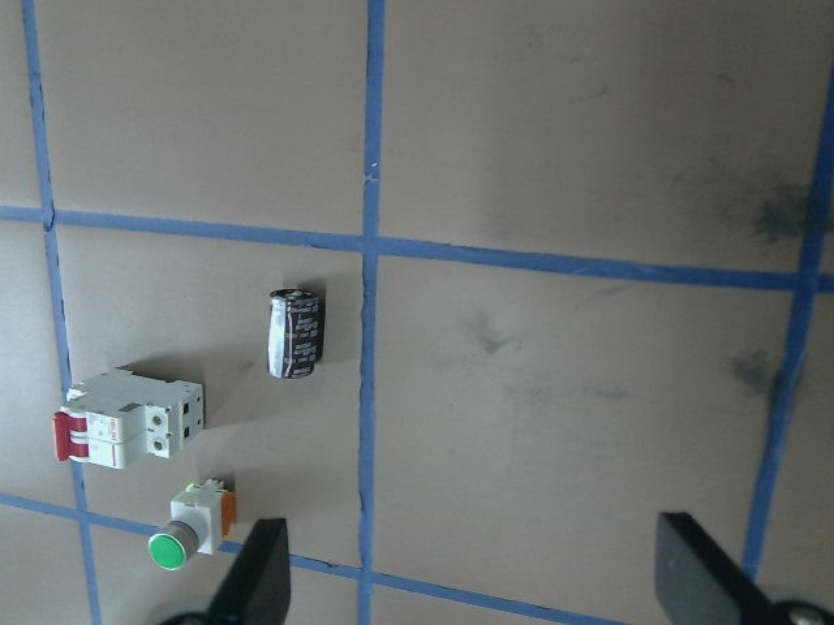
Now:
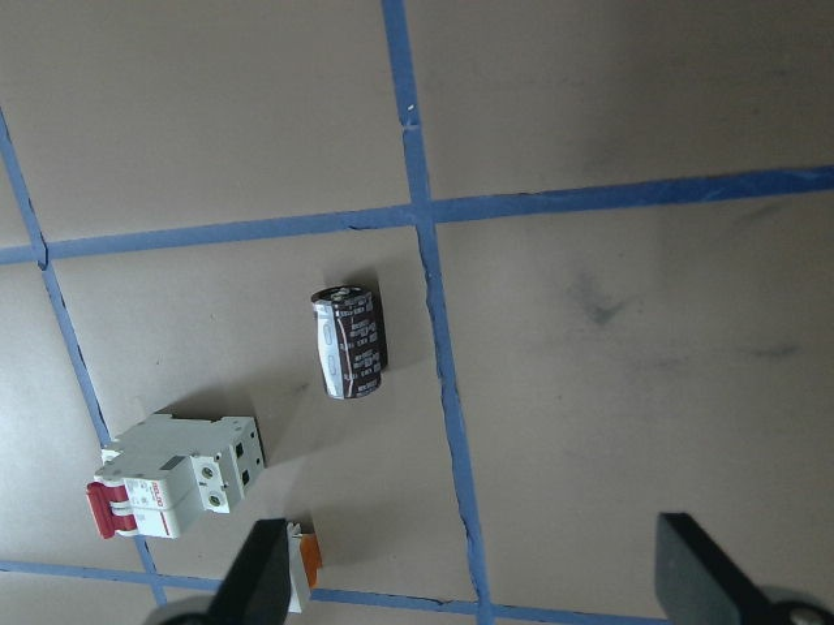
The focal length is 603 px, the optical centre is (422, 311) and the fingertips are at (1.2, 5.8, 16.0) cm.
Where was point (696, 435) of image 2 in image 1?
[547, 450]
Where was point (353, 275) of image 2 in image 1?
[307, 282]
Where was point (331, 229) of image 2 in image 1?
[296, 243]
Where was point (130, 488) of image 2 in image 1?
[91, 421]
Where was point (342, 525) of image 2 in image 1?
[259, 487]
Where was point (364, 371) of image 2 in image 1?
[301, 358]
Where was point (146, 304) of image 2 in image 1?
[130, 275]
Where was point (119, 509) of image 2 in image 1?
[76, 438]
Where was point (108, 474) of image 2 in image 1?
[74, 407]
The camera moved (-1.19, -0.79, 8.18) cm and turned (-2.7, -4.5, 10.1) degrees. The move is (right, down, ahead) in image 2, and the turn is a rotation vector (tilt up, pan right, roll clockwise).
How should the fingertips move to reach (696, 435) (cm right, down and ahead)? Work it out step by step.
Match in image 1: (547, 450)
Lens distortion: small
Corrected for the turn = (547, 450) rotated by (2.7, 4.5, -10.1) degrees = (616, 395)
Disparity in x = 616 - 696 = -80 px
Pixels from centre = 616 - 422 = 194 px
Depth = (focal length * move right - pixels from centre * move ahead) / disparity = (603 * (-1.19) - 194 * 8.18) / (-80) = (-717.57 - 1586.92) / (-80) = -2304.49 / (-80) = 28.8 cm
Right of the camera = (x - centre x) * depth / focal length = (696 - 422) * 28.8 / 603 = 13.1 cm
Down from the camera = (y - centre y) * depth / focal length = (435 - 311) * 28.8 / 603 = 5.9 cm
From the fingertips = (right, down, depth) - fingertips = (13.1, 5.9, 28.8) - (1.2, 5.8, 16.0) = (11.9, 0.1, 12.8) cm
If I closed now, would that point be between the fingertips? no
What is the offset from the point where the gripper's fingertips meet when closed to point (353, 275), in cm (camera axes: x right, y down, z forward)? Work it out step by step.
Match in image 1: (307, 282)
Lens distortion: small
Corrected for the turn = (307, 282) rotated by (2.7, 4.5, -10.1) degrees = (349, 270)
Disparity in y = 270 - 275 = -5 px, too small to triangulate
Depth by eye ~ 30.8 cm
Right of the camera = (x - centre x) * depth / focal length = (353 - 422) * 30.8 / 603 = -3.5 cm
Down from the camera = (y - centre y) * depth / focal length = (275 - 311) * 30.8 / 603 = -1.8 cm
From the fingertips = (right, down, depth) - fingertips = (-3.5, -1.8, 30.8) - (1.2, 5.8, 16.0) = (-4.7, -7.6, 14.8) cm
If I closed now, would that point be between the fingertips? no
